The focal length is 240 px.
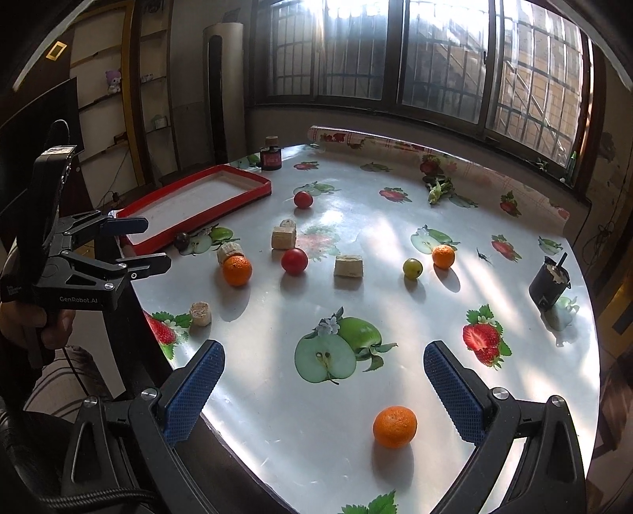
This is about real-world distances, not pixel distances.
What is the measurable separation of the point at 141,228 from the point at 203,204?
248mm

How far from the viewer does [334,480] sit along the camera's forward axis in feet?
0.447

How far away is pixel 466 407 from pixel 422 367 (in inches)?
6.49

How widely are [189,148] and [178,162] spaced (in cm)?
16.4

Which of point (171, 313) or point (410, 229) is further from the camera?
point (410, 229)

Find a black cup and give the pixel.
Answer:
[550,283]

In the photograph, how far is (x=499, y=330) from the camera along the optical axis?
0.243 meters

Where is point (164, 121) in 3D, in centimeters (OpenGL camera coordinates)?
(-138.2, 131.6, -149.3)

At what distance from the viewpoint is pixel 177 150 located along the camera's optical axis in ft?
5.641

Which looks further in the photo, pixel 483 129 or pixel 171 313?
pixel 483 129

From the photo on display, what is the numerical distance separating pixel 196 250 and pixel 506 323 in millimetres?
457

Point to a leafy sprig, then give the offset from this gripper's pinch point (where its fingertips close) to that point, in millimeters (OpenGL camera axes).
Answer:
[437,189], offset (261, 225, -363)

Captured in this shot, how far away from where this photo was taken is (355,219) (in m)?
0.414

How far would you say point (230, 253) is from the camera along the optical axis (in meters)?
0.288

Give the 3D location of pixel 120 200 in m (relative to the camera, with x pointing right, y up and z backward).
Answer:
(-1.714, 0.612, -1.473)

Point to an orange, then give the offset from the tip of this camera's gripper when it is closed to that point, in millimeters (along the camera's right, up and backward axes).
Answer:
[394, 426], offset (51, -77, -18)

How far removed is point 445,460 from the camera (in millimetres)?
141

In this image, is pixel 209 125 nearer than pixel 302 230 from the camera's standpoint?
No

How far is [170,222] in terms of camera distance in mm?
395

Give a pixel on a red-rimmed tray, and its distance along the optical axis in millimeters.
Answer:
(206, 197), 468 millimeters

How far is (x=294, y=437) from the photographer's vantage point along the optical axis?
16.4cm
